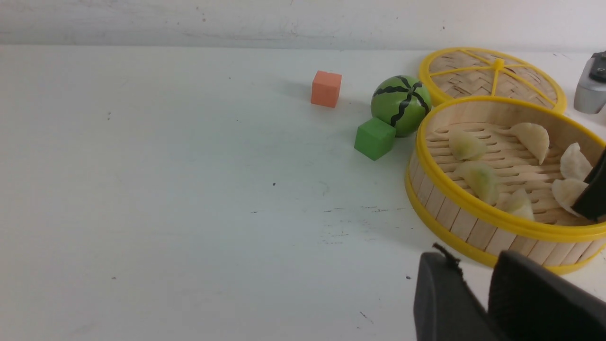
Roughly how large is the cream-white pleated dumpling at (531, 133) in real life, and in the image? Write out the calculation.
Actual size ≈ 4.8 cm
Edge pixels: (522, 123), (547, 152)
Size in the image = √((547 - 522)² + (152 - 123)²) = 38 px
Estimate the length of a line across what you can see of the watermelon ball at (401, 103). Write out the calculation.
Actual size ≈ 7.1 cm
Edge pixels: (385, 122), (420, 81)
Size in the image = √((420 - 385)² + (122 - 81)²) = 54 px
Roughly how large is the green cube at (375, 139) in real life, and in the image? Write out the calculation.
Actual size ≈ 5.0 cm
Edge pixels: (357, 129), (391, 148)
Size in the image = √((391 - 357)² + (148 - 129)²) = 39 px
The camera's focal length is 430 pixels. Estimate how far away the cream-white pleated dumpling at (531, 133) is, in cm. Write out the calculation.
Depth = focal length · actual size / size in the image = 430 · 4.8 / 38 = 54.3 cm
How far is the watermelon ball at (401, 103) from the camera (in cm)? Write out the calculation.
Depth = focal length · actual size / size in the image = 430 · 7.1 / 54 = 56.5 cm
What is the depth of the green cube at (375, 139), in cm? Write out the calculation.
Depth = focal length · actual size / size in the image = 430 · 5.0 / 39 = 55.1 cm
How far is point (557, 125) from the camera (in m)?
0.509
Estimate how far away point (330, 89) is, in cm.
59.4
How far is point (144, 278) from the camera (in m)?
0.377
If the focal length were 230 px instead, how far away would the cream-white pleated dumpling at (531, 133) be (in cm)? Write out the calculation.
Depth = focal length · actual size / size in the image = 230 · 4.8 / 38 = 29.1 cm
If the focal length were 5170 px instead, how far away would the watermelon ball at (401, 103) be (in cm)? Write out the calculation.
Depth = focal length · actual size / size in the image = 5170 · 7.1 / 54 = 679.8 cm
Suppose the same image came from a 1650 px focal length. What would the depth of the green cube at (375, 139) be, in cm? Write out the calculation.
Depth = focal length · actual size / size in the image = 1650 · 5.0 / 39 = 211.5 cm
